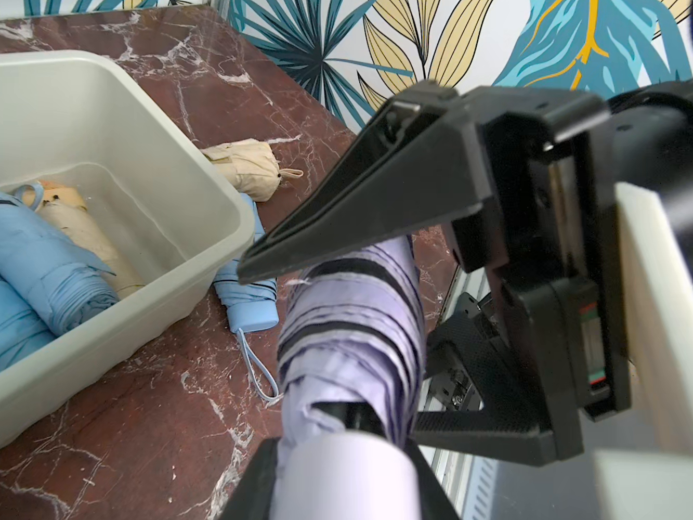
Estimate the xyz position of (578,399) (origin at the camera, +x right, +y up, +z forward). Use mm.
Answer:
(74, -42, 115)

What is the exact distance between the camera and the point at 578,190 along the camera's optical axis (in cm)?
9.0

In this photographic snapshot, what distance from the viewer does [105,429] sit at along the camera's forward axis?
0.281 meters

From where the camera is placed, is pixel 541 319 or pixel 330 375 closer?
pixel 330 375

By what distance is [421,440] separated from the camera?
5.27 inches

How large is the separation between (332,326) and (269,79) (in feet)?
2.296

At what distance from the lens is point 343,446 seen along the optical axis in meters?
0.065

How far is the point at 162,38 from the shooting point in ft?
1.919

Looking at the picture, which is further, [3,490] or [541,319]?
[3,490]

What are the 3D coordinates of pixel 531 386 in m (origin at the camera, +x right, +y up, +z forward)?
(0.064, -0.041, 0.123)

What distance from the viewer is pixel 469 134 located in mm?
78

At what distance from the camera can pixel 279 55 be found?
0.761m

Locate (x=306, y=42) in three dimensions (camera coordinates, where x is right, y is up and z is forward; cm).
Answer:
(-8.3, 42.4, 71.7)

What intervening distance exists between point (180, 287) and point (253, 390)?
0.171m

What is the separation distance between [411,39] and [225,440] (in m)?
0.651

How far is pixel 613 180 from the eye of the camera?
8.7 centimetres

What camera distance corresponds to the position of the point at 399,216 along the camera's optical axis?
0.090m

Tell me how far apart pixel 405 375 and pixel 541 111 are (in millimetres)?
66

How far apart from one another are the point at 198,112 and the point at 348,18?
13.40 inches

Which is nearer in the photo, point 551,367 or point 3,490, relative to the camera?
point 551,367

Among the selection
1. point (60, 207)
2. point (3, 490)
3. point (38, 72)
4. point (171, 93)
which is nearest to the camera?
point (3, 490)

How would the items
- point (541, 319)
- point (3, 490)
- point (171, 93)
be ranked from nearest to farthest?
point (541, 319)
point (3, 490)
point (171, 93)

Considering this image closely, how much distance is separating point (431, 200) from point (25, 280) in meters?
0.277
